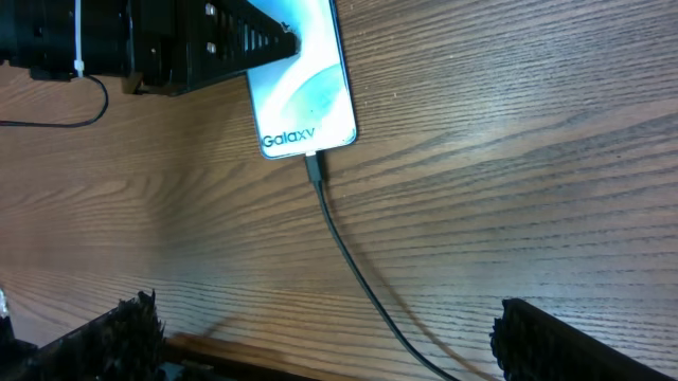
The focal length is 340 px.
The camera is separated from the spot at [588, 272] by 202 mm.
The camera is separated from the spot at [320, 39] by 248 mm.
The camera is separated from the spot at [319, 314] by 298 mm.
